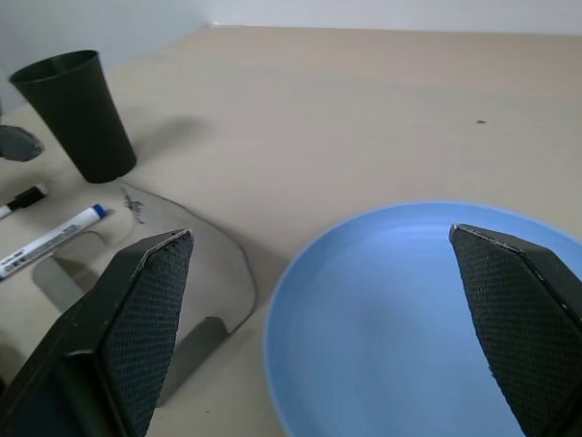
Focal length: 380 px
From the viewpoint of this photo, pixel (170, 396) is 19.9 cm away.
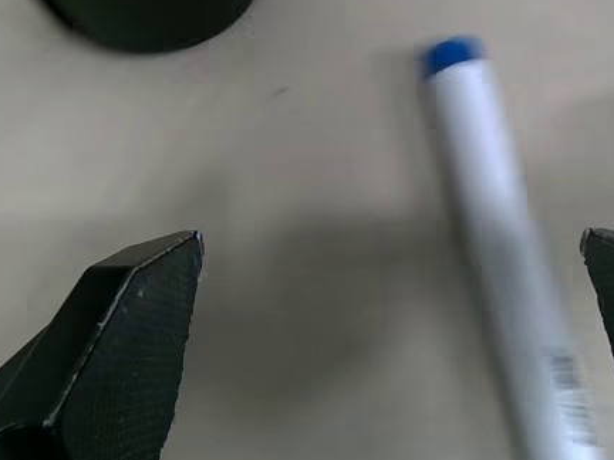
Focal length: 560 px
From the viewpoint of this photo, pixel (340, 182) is 13.9 cm away.
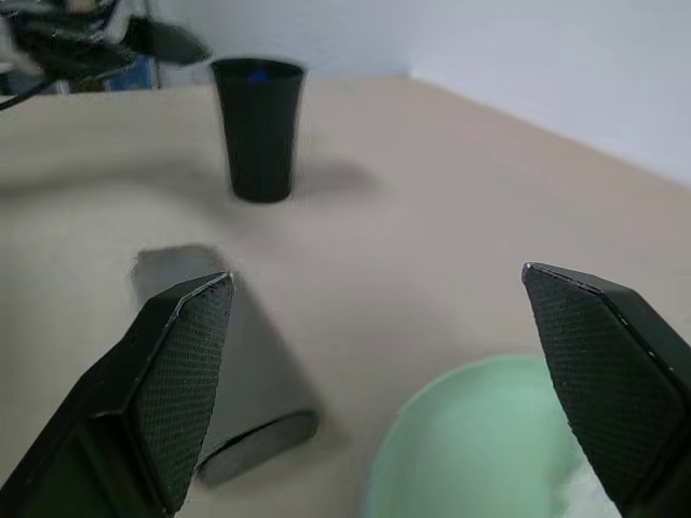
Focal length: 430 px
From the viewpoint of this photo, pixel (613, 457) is 7.0 cm away.
